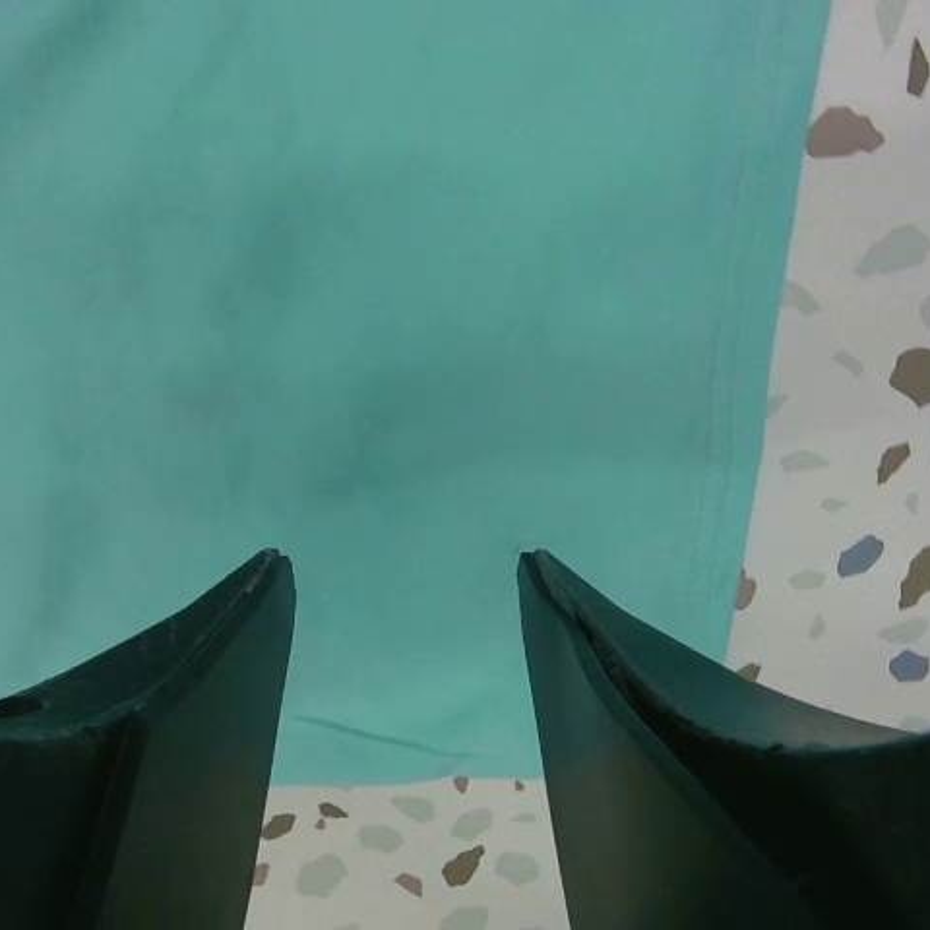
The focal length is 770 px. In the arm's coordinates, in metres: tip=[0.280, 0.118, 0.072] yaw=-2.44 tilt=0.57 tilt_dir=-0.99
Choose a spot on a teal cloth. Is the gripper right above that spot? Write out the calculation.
Teal cloth: pixel (388, 291)
Spot straight below the gripper: (387, 469)
Error right in the image: about 0.000 m
Error up in the image: about 0.048 m
Image right, in the arm's axes = (cos(yaw), sin(yaw)) = (cos(-2.44), sin(-2.44)) = (-0.764, -0.645)
Image up, in the arm's axes = (-sin(yaw), cos(yaw)) = (0.645, -0.764)
Move = error right * image right + error up * image up = 0.000 * (-0.764, -0.645) + 0.048 * (0.645, -0.764) = (0.031, -0.037) m
New position = tip + move = (0.280, 0.118) + (0.031, -0.037) = (0.311, 0.081) m
Distance to move = sqrt(0.031^2 + (-0.037)^2) = 0.048 m
Lined up (within 0.02 m)? 0.048 >= 0.02, so no
